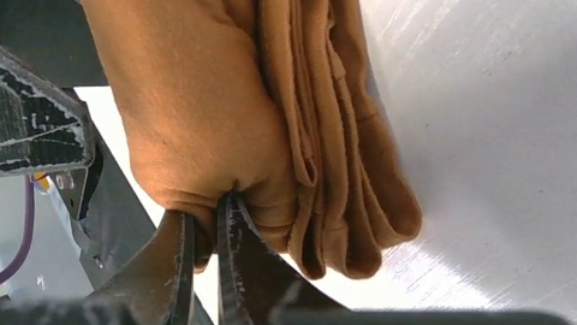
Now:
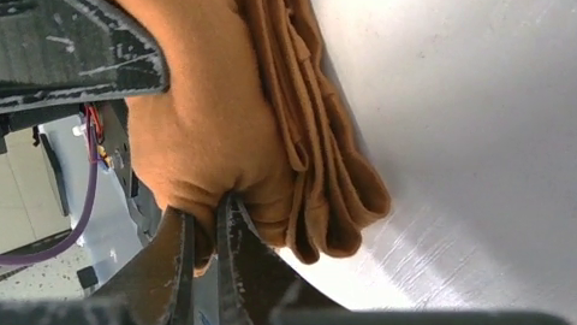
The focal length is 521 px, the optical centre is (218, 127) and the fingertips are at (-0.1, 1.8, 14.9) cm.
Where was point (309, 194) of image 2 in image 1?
[324, 212]
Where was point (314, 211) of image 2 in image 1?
[334, 232]
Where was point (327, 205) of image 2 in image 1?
[348, 226]
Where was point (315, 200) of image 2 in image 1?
[337, 221]
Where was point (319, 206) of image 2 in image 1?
[340, 227]
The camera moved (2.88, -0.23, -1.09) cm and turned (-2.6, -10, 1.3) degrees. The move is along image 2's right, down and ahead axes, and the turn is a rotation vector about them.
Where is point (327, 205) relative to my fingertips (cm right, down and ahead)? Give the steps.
Same point in image 1: (348, 226)
Lens distortion: small
Corrected for the turn = (348, 226) rotated by (2.6, 10, -1.3) degrees = (451, 203)
Shift in x = 451 - 327 = 124 px
Pixels from centre = 451 - 218 = 233 px
Depth = (focal length × move right - pixels from centre × move ahead) / shift = (521 × 2.88 - 233 × (-1.09)) / 124 = (1500.48 - (-253.97)) / 124 = 1754.45 / 124 = 14.1 cm
Right of the camera = (x - centre x) × depth / focal length = (327 - 218) × 14.1 / 521 = 2.9 cm
Down from the camera = (y - centre y) × depth / focal length = (205 - 127) × 14.1 / 521 = 2.1 cm
Offset = (right, down, depth) - fingertips = (2.9, 2.1, 14.1) - (-0.1, 1.8, 14.9) = (3.0, 0.3, -0.8) cm
Between the fingers? maybe
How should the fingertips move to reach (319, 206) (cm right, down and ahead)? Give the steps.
Same point in image 1: (340, 227)
Lens distortion: small
Corrected for the turn = (340, 227) rotated by (2.6, 10, -1.3) degrees = (442, 204)
Shift in x = 442 - 319 = 123 px
Pixels from centre = 442 - 218 = 224 px
Depth = (focal length × move right - pixels from centre × move ahead) / shift = (521 × 2.88 - 224 × (-1.09)) / 123 = (1500.48 - (-244.16)) / 123 = 1744.64 / 123 = 14.2 cm
Right of the camera = (x - centre x) × depth / focal length = (319 - 218) × 14.2 / 521 = 2.8 cm
Down from the camera = (y - centre y) × depth / focal length = (206 - 127) × 14.2 / 521 = 2.2 cm
Offset = (right, down, depth) - fingertips = (2.8, 2.2, 14.2) - (-0.1, 1.8, 14.9) = (2.9, 0.4, -0.7) cm
Between the fingers? maybe
